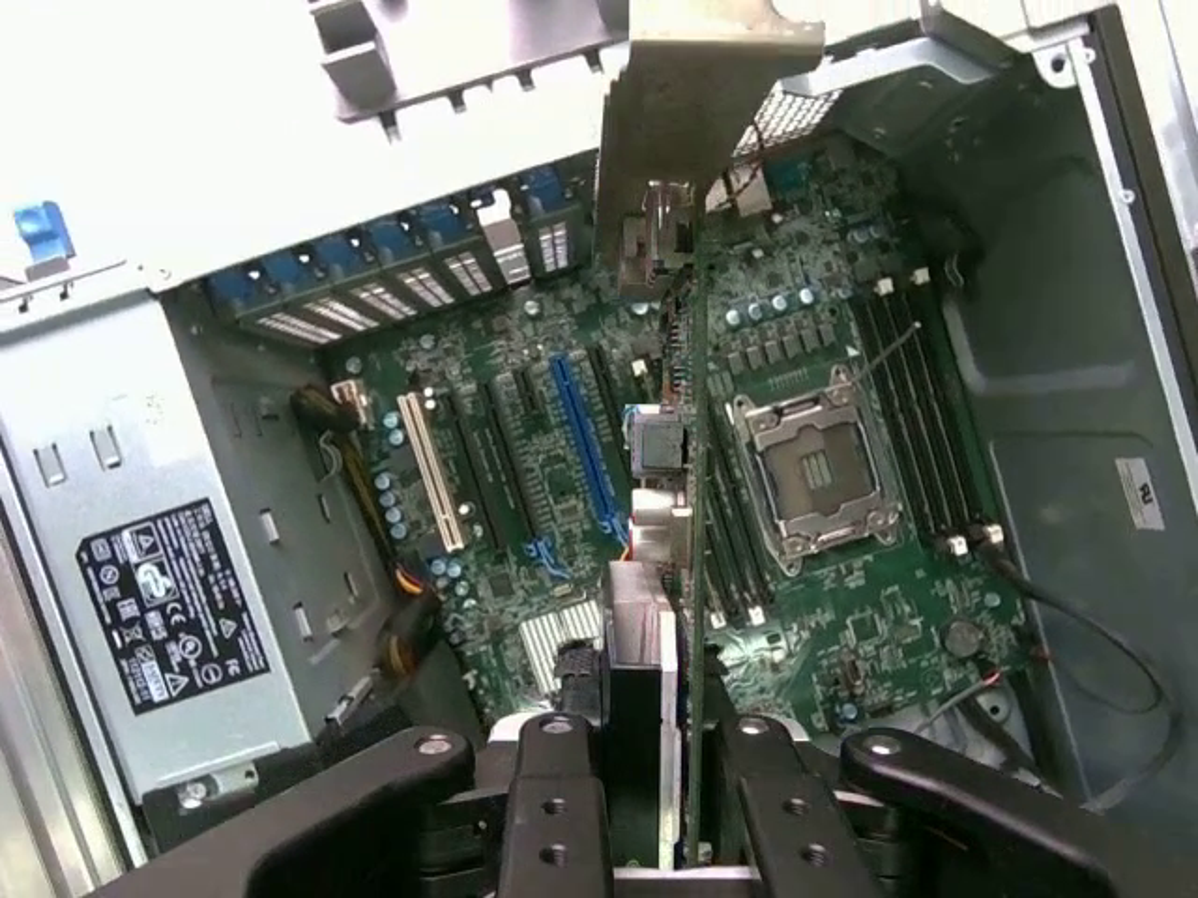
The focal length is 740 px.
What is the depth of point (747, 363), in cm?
39.6
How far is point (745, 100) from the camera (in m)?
0.098
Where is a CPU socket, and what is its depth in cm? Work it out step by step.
Position in the image: (805, 444)
Opposite edges: (790, 399), (839, 545)
Size in pixels = √((839 - 790)² + (545 - 399)²) = 154 px
True size ≈ 8.3 cm
Distance from the camera = focal length × true size / size in pixels = 740 × 8.3 / 154 = 39.9 cm
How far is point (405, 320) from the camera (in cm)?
38.8
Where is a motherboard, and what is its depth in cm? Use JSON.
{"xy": [850, 607], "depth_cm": 40.3}
